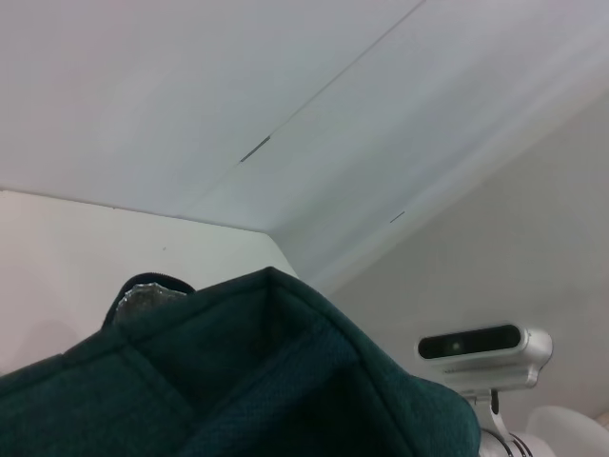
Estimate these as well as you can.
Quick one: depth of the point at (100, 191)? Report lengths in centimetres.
53.4
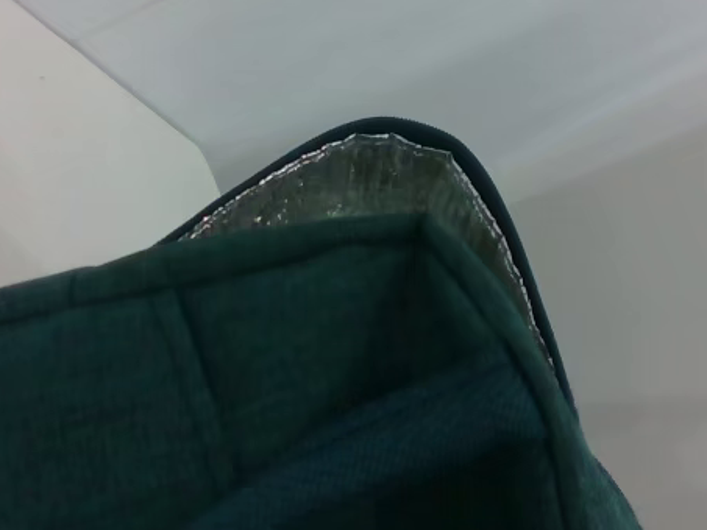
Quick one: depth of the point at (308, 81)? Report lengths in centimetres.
79.8
